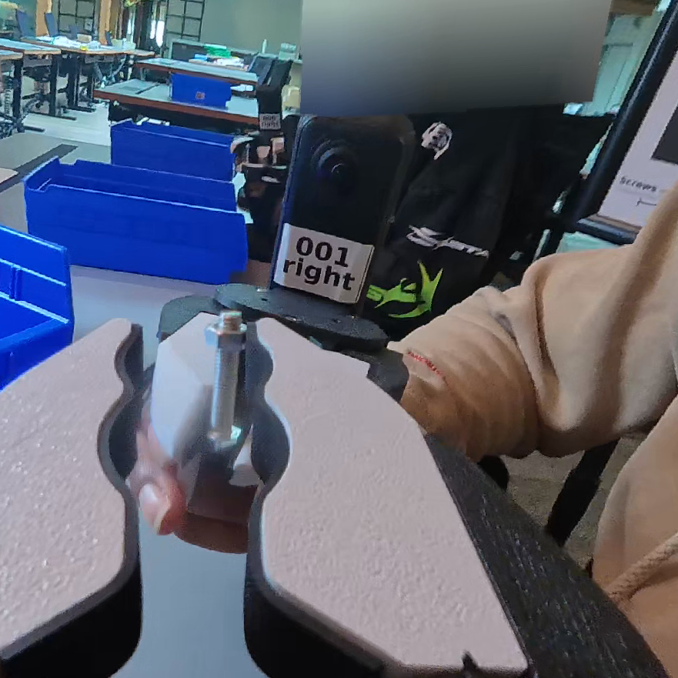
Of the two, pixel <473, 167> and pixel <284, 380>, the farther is pixel <473, 167>.
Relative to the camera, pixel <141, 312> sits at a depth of 24.6 in.
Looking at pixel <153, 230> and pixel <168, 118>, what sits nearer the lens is pixel <153, 230>.
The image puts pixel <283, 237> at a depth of 10.8 in.
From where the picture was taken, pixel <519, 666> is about 2.7 in away.
